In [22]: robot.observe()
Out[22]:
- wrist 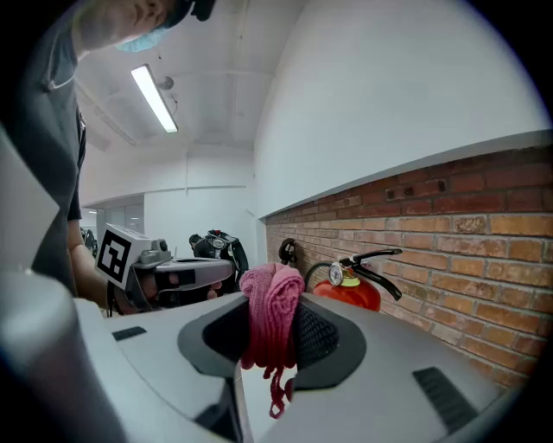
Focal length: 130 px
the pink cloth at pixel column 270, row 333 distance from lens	0.081 m
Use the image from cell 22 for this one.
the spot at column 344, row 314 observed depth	0.062 m
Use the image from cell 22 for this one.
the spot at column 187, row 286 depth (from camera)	0.148 m
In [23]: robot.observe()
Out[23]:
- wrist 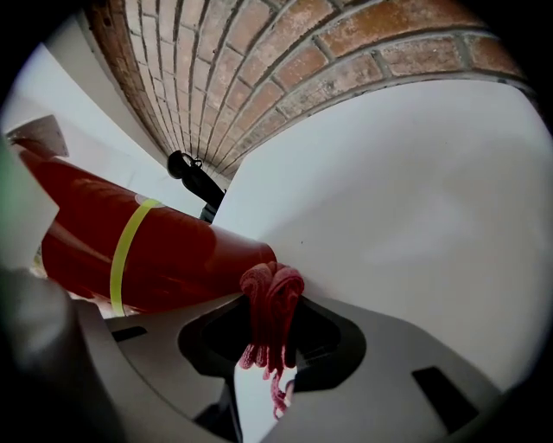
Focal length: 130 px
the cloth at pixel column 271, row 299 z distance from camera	0.082 m
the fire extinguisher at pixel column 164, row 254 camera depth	0.081 m
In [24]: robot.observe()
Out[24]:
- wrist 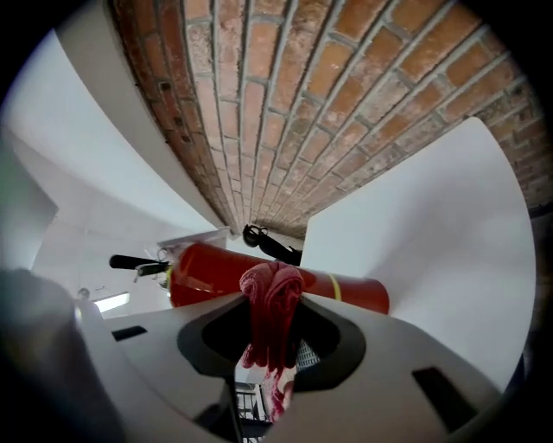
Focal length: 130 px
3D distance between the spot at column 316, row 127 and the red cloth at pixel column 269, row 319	0.359 m
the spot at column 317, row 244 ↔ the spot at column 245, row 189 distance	0.452 m
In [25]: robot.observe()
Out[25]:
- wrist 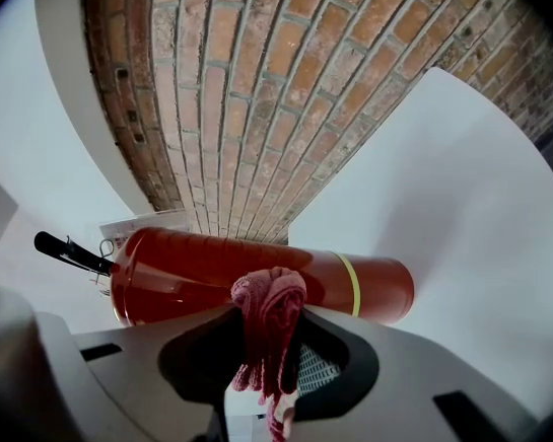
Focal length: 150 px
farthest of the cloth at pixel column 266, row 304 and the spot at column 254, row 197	the spot at column 254, row 197
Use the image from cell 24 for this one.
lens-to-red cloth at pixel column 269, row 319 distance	0.088 m
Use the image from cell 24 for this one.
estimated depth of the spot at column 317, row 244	0.613 m
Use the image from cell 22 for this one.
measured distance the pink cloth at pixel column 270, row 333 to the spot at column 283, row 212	1.559 m
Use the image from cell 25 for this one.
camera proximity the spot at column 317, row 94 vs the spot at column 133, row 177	the spot at column 317, row 94
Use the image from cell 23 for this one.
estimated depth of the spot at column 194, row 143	0.651 m
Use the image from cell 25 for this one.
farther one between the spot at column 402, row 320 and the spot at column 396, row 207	the spot at column 396, row 207
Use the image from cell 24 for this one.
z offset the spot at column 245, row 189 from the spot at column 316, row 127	0.400 m
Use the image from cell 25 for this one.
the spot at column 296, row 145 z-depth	0.400 m
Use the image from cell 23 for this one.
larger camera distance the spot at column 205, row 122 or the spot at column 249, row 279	the spot at column 205, row 122
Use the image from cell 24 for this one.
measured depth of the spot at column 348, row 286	0.207 m
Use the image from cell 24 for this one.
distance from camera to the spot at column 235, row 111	0.247 m
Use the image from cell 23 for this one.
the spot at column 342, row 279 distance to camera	0.096 m
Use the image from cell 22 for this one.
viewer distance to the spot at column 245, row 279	0.095 m
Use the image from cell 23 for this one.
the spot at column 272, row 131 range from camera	0.352 m
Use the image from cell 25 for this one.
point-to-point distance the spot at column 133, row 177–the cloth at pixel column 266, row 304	0.651 m
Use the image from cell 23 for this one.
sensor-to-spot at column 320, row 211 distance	0.137 m
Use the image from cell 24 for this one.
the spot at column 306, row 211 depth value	0.722 m
